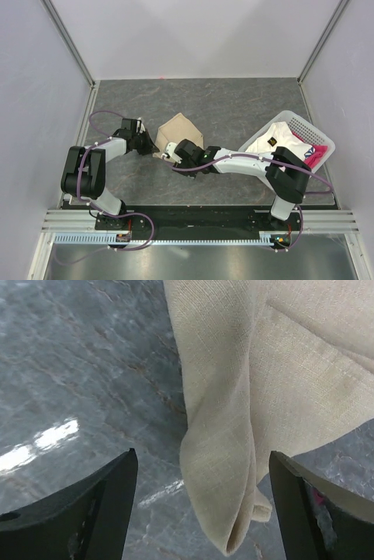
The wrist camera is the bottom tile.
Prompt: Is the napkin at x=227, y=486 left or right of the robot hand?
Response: right

